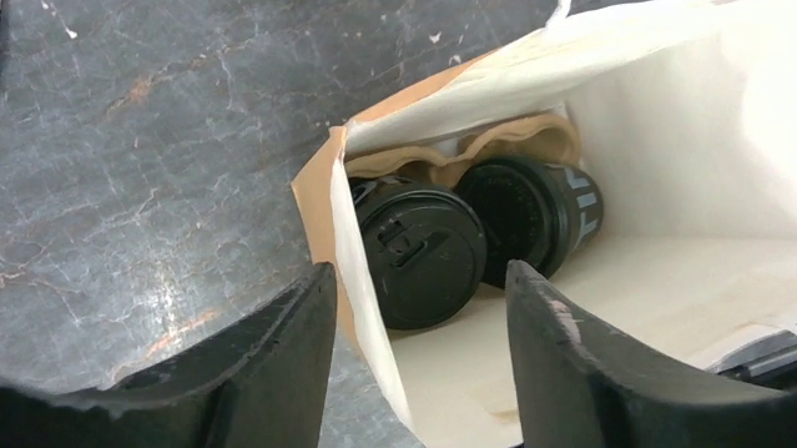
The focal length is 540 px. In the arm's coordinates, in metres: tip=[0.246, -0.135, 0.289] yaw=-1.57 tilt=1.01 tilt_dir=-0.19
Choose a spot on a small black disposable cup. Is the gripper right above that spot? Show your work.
Small black disposable cup: at (533, 200)
Where the gripper would land: (316, 265)
Offset right in the image ≈ 0.124 m
Offset up in the image ≈ 0.041 m
Image right, in the arm's axes = (cos(yaw), sin(yaw)) = (cos(-1.57), sin(-1.57)) = (0.001, -1.000)
Image up, in the arm's axes = (-sin(yaw), cos(yaw)) = (1.000, 0.001)
Move = offset right × image right + offset up × image up = 0.124 × (0.001, -1.000) + 0.041 × (1.000, 0.001) = (0.041, -0.124) m
New position = tip + move = (0.246, -0.135) + (0.041, -0.124) = (0.287, -0.259) m
Length of the move = √(0.041² + (-0.124)²) = 0.131 m
Lined up (within 0.02 m)? 0.131 ≥ 0.02, so no
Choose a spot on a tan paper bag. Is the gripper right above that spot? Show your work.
Tan paper bag: at (714, 84)
Where the gripper would land: (316, 265)
Offset right in the image ≈ 0.179 m
Offset up in the image ≈ 0.092 m
Image right, in the arm's axes = (cos(yaw), sin(yaw)) = (cos(-1.57), sin(-1.57)) = (0.001, -1.000)
Image up, in the arm's axes = (-sin(yaw), cos(yaw)) = (1.000, 0.001)
Move = offset right × image right + offset up × image up = 0.179 × (0.001, -1.000) + 0.092 × (1.000, 0.001) = (0.092, -0.179) m
New position = tip + move = (0.246, -0.135) + (0.092, -0.179) = (0.338, -0.314) m
Length of the move = √(0.092² + (-0.179)²) = 0.201 m
Lined up (within 0.02 m)? 0.201 ≥ 0.02, so no
